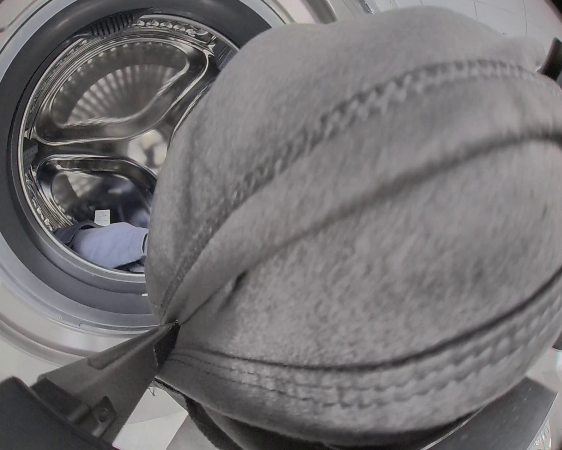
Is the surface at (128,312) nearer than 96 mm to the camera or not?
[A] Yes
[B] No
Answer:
[B] No
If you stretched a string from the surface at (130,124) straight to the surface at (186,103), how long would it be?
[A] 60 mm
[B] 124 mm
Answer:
[B] 124 mm
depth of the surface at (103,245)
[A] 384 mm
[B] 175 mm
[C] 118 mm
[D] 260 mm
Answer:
[B] 175 mm
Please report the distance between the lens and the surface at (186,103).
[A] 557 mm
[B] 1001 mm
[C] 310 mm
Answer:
[C] 310 mm
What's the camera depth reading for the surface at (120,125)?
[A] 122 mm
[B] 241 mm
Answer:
[B] 241 mm
